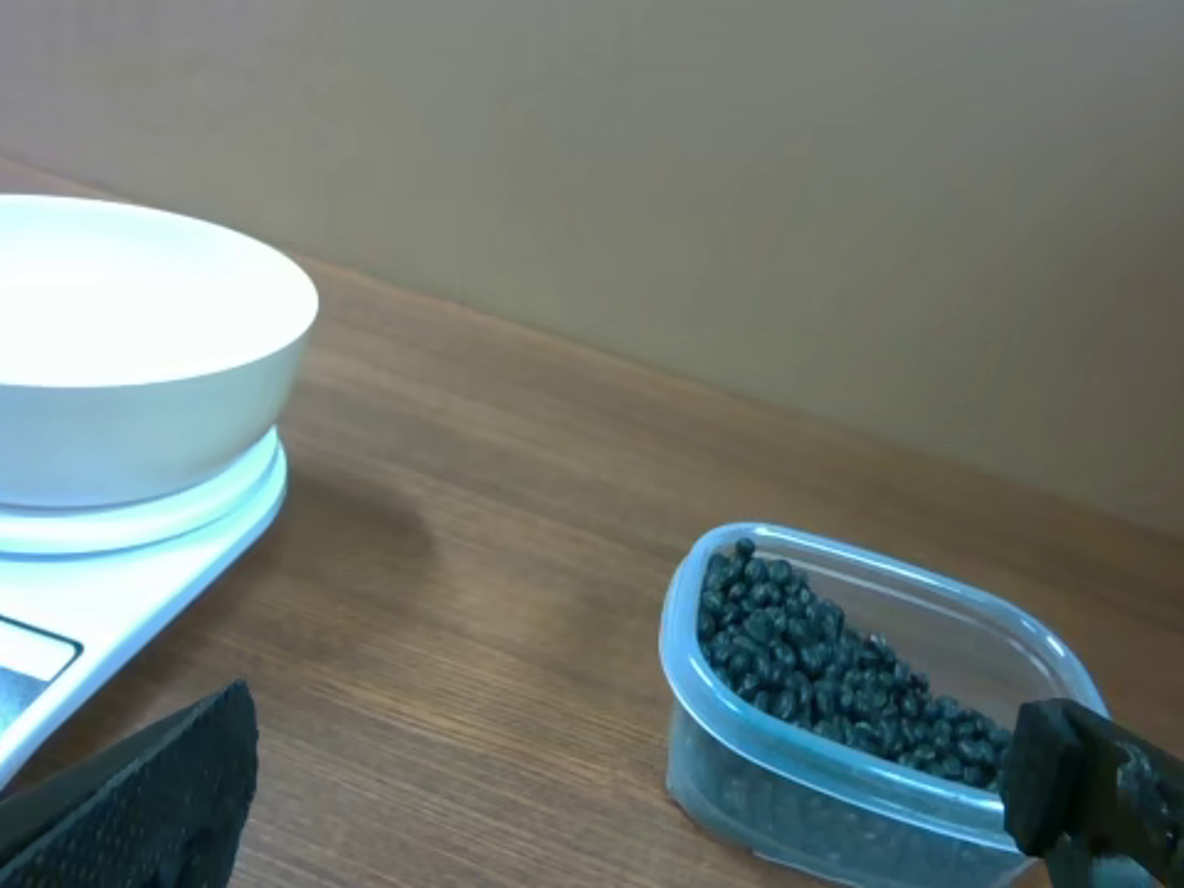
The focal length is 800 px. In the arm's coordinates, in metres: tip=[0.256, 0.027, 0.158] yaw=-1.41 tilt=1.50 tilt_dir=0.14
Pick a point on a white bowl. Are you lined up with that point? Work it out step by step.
White bowl: at (87, 324)
Where the gripper would land if lowered vertically: below the image
Offset right in the image ≈ -0.229 m
Offset up in the image ≈ 0.270 m
Image right, in the arm's axes = (cos(yaw), sin(yaw)) = (cos(-1.41), sin(-1.41)) = (0.160, -0.987)
Image up, in the arm's axes = (-sin(yaw), cos(yaw)) = (0.987, 0.160)
Move = offset right × image right + offset up × image up = -0.229 × (0.160, -0.987) + 0.270 × (0.987, 0.160) = (0.230, 0.269) m
New position = tip + move = (0.256, 0.027) + (0.230, 0.269) = (0.486, 0.296) m
Distance to move = √(0.230² + 0.269²) = 0.354 m
Lined up (within 0.02 m)? 0.354 ≥ 0.02, so no
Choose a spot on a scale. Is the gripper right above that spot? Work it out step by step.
Scale: at (20, 595)
Where the gripper would land if lowered vertically: below the image
Offset right in the image ≈ -0.175 m
Offset up in the image ≈ 0.139 m
Image right, in the arm's axes = (cos(yaw), sin(yaw)) = (cos(-1.41), sin(-1.41)) = (0.160, -0.987)
Image up, in the arm's axes = (-sin(yaw), cos(yaw)) = (0.987, 0.160)
Move = offset right × image right + offset up × image up = -0.175 × (0.160, -0.987) + 0.139 × (0.987, 0.160) = (0.109, 0.195) m
New position = tip + move = (0.256, 0.027) + (0.109, 0.195) = (0.365, 0.222) m
Distance to move = √(0.109² + 0.195²) = 0.223 m
Lined up (within 0.02 m)? 0.223 ≥ 0.02, so no
